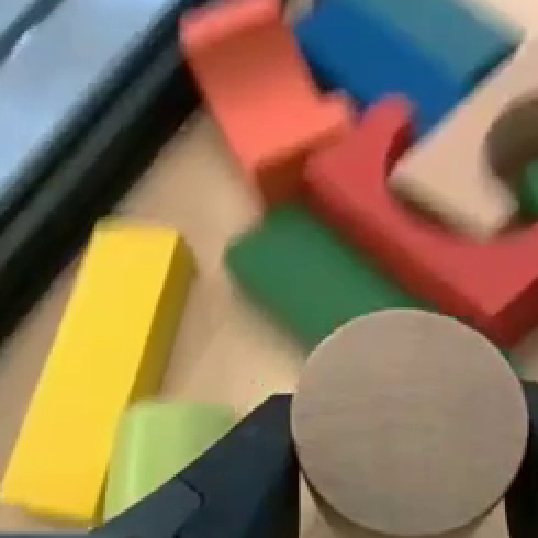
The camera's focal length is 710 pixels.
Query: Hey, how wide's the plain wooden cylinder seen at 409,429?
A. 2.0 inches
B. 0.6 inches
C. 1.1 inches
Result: C
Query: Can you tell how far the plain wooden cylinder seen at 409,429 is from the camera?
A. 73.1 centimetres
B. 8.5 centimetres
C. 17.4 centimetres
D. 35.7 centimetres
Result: B
